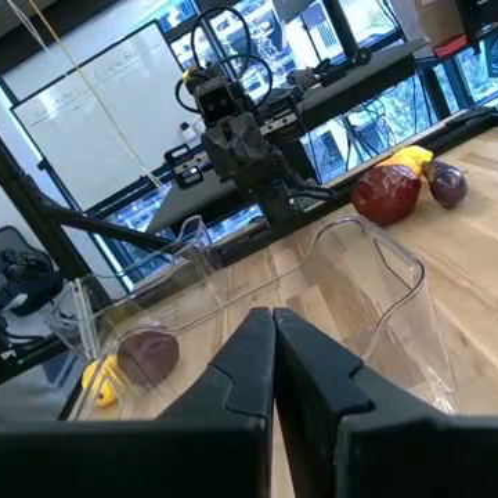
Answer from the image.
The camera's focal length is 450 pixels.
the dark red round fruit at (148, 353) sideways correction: 0.11m left
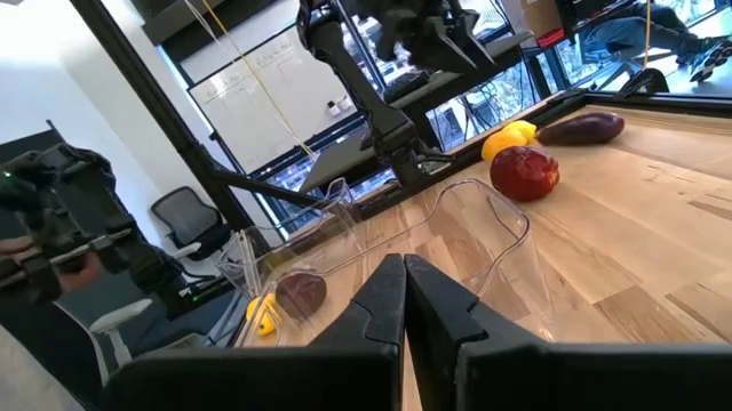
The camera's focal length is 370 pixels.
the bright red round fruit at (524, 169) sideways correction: 0.19m right
